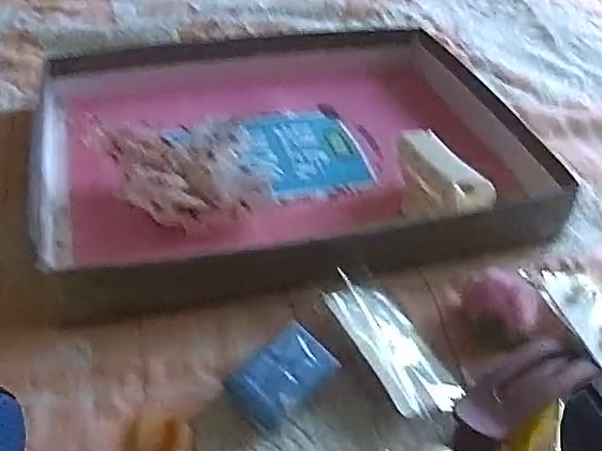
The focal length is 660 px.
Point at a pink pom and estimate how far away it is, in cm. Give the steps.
Location: (501, 306)
Opposite edges: (467, 323), (535, 289)
Apparent size = √((535 - 467)² + (323 - 289)²) = 76 px
Physical size ≈ 3.8 cm
Depth = focal length · physical size / apparent size = 660 · 3.8 / 76 = 33.0 cm
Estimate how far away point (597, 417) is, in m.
0.10
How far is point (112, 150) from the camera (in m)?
0.37
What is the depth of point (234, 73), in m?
0.49
